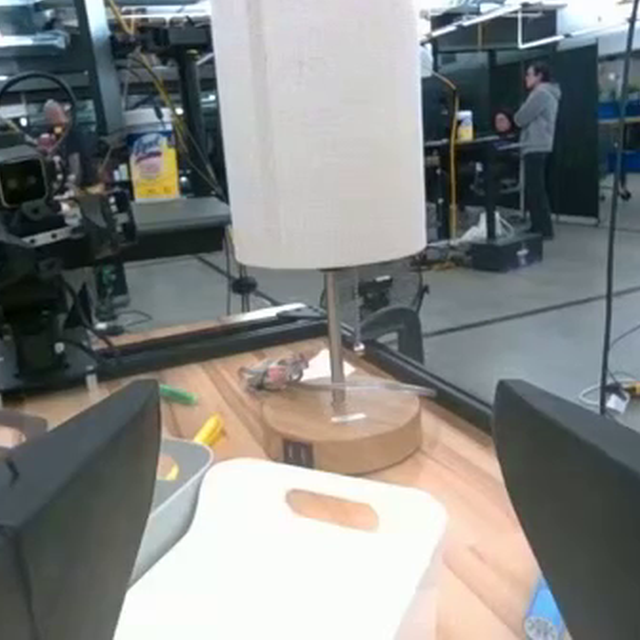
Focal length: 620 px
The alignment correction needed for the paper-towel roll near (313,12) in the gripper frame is 0.015 m to the right and 0.091 m up.
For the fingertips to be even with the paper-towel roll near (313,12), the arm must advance 0.330 m.
